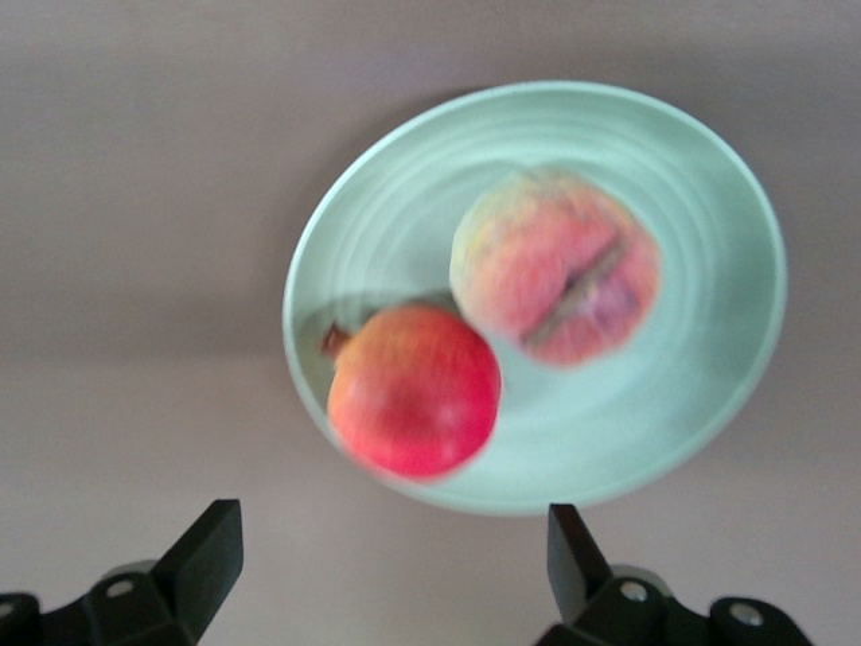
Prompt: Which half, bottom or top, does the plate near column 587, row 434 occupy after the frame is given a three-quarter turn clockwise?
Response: Top.

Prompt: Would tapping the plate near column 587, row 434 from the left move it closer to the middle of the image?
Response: No.

